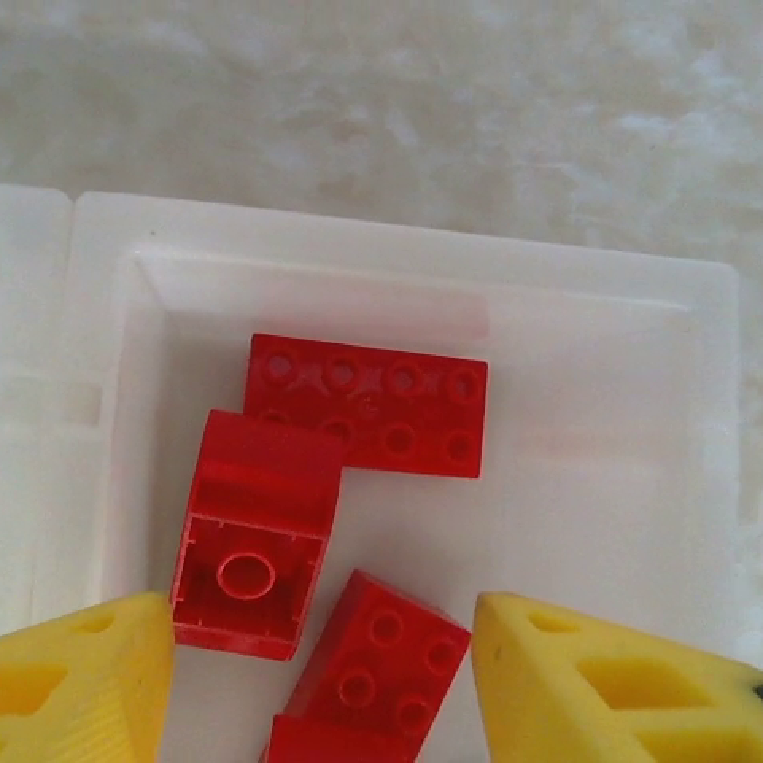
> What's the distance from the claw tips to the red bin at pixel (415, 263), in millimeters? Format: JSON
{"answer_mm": 61}
